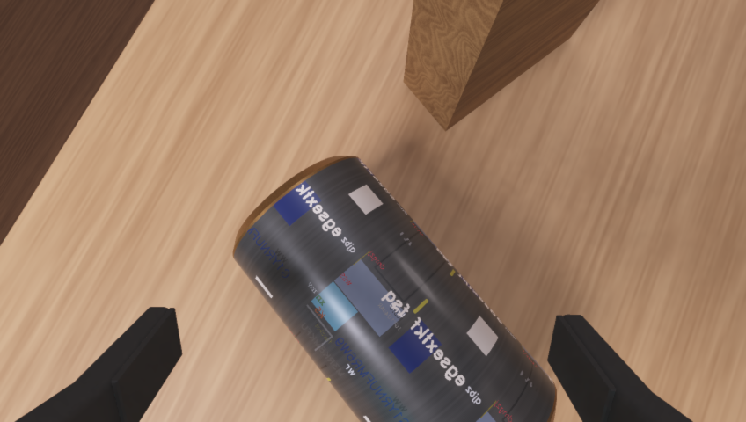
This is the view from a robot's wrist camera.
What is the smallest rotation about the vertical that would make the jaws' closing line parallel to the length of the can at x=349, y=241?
49°.
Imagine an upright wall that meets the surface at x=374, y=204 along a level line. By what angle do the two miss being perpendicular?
43°.
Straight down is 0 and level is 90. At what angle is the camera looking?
10°.
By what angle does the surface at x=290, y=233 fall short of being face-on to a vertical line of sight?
10°.
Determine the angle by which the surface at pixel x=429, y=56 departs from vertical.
0°.
